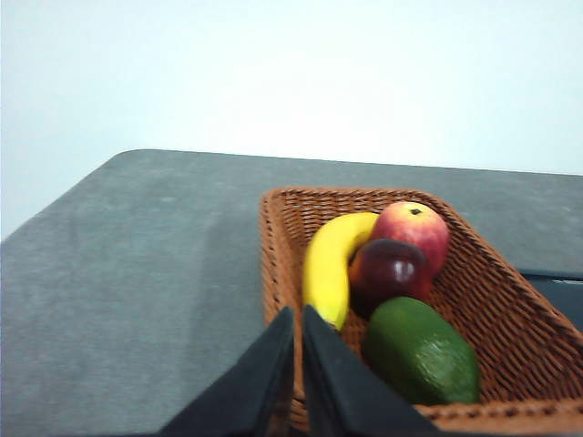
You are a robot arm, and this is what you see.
(1) Side of the dark red-purple fruit at pixel 389,270 with respect to the end effector: left or right? Reply in plain English.
Solution: Right!
(2) Sideways move to line up with the avocado at pixel 420,350, please. Reply in plain English.
Solution: 7.0 centimetres to the right or so.
(3) Which vertical adjustment, up or down in the camera picture, aims the jaws straight at the avocado at pixel 420,350? Reply in plain English.
Solution: Should be down.
(4) How far across, left or right, is the red-orange fruit at pixel 415,229 from the jaws? Reply in plain English.
Solution: Should be 9.8 centimetres to the right.
(5) how far left or right do the fingers have to go to be in line with the wicker basket at pixel 510,309
Reply in plain English.
Solution: I'd say 15.1 centimetres to the right.
(6) Euclidean distance, fingertips → the banana at pixel 330,266? Reply in plain English.
Solution: I'd put it at 20.7 centimetres.
